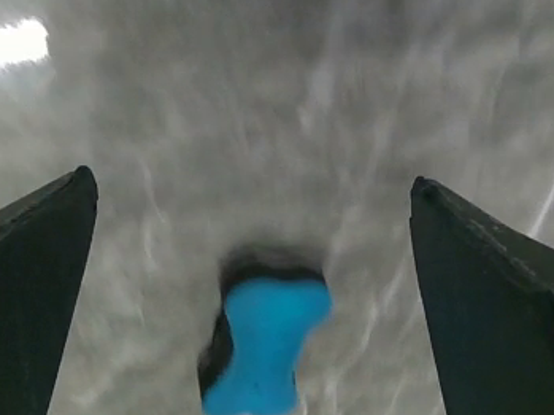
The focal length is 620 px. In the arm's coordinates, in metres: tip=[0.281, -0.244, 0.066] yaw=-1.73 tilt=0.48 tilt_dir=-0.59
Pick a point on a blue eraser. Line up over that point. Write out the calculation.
Blue eraser: pixel (265, 341)
Going straight down, the gripper lands at: (221, 95)
Offset right in the image ≈ 0.010 m
Offset up in the image ≈ -0.089 m
Image right, in the arm's axes = (cos(yaw), sin(yaw)) = (cos(-1.73), sin(-1.73)) = (-0.159, -0.987)
Image up, in the arm's axes = (-sin(yaw), cos(yaw)) = (0.987, -0.159)
Move = offset right · image right + offset up · image up = 0.010 · (-0.159, -0.987) + (-0.089) · (0.987, -0.159) = (-0.089, 0.004) m
Target = tip + move = (0.281, -0.244) + (-0.089, 0.004) = (0.192, -0.240) m
Length of the move = √((-0.089)² + 0.004²) = 0.089 m
Lined up already (within 0.02 m)? 0.089 ≥ 0.02, so no
